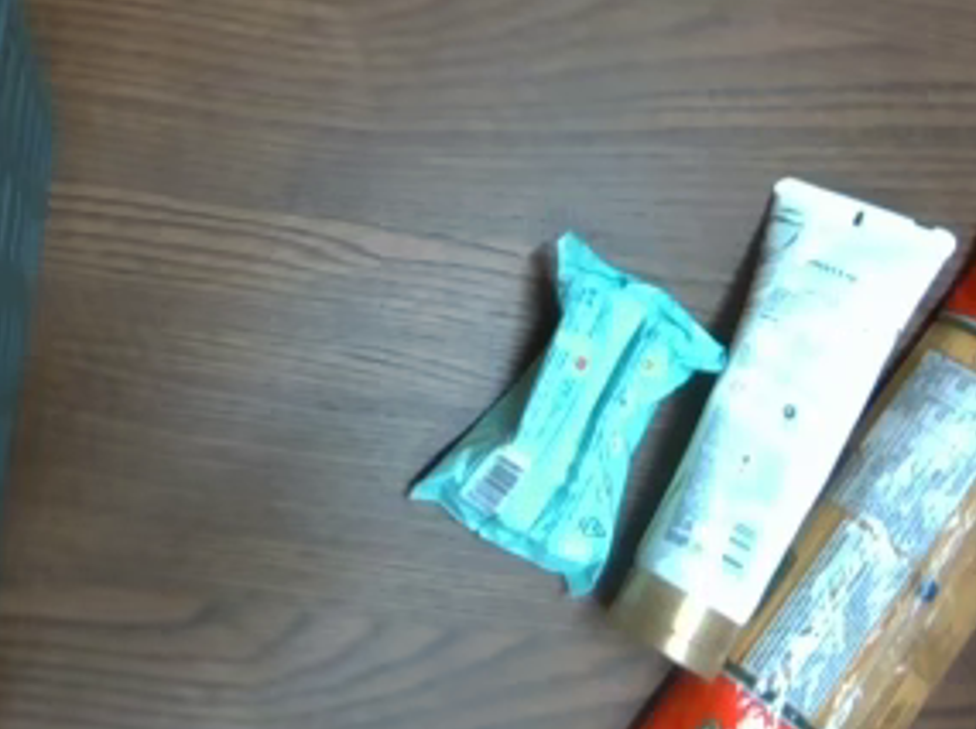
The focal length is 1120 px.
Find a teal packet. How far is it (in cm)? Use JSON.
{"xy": [529, 480], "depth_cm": 43.8}
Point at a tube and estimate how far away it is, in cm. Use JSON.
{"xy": [854, 258], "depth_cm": 46.6}
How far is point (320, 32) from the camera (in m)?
0.485
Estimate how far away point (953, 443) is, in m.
0.459
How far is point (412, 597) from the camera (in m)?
0.458
